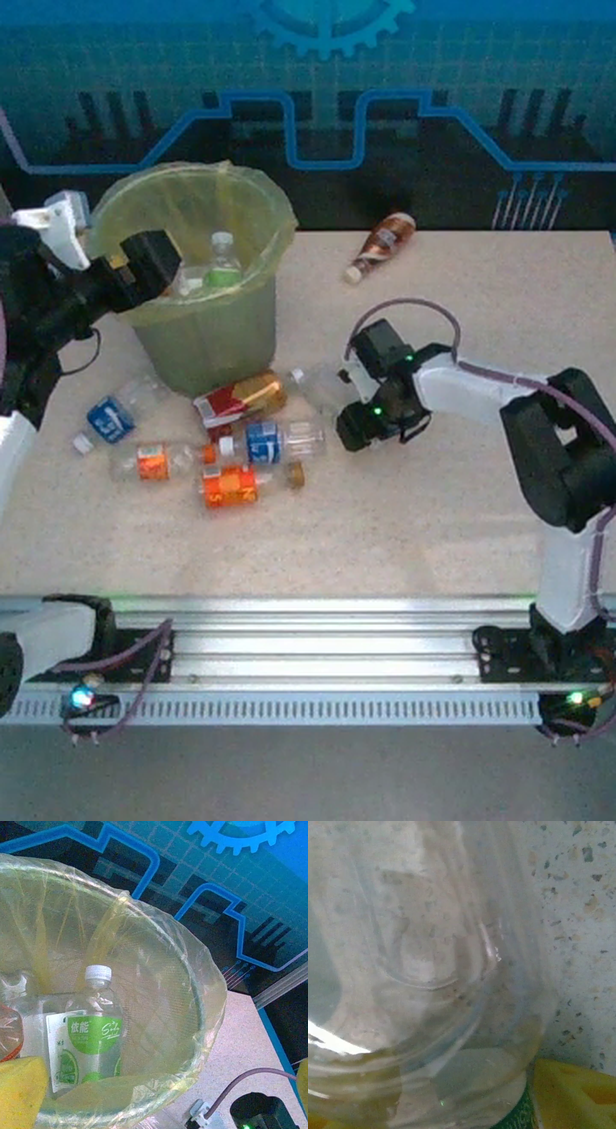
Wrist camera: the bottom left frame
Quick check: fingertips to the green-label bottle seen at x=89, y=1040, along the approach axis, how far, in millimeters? 143
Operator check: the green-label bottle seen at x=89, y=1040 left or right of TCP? left
